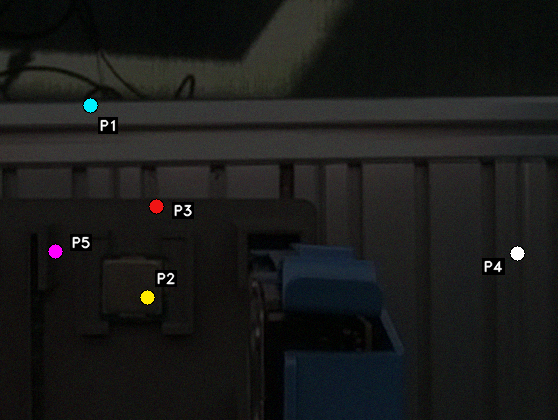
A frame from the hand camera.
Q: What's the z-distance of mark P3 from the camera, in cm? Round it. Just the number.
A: 43
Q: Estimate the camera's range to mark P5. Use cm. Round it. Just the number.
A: 42
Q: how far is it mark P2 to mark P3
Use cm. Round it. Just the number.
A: 5
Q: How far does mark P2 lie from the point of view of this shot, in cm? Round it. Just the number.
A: 41
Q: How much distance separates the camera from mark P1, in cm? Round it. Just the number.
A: 43
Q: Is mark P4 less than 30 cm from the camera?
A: No
